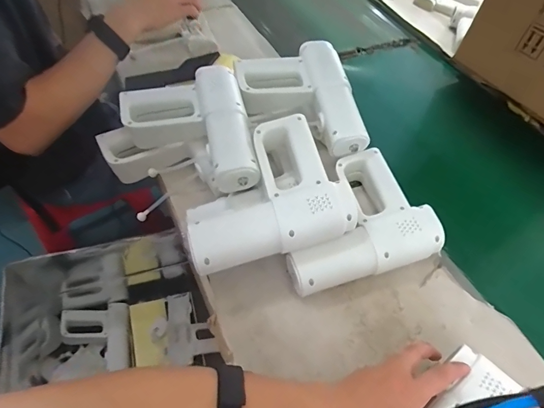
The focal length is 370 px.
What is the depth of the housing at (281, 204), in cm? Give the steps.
Endpoints: (187, 233), (350, 187)
Real span ~ 22.9 cm
Apparent span = sqrt((350 - 187)**2 + (233 - 187)**2) = 169 px
Distance = focal length * real span / apparent span = 370 * 22.9 / 169 = 50.1 cm
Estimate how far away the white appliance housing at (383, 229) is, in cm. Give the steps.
Endpoints: (287, 269), (438, 218)
Real span ~ 23.4 cm
Apparent span = sqrt((438 - 287)**2 + (269 - 218)**2) = 159 px
Distance = focal length * real span / apparent span = 370 * 23.4 / 159 = 54.5 cm
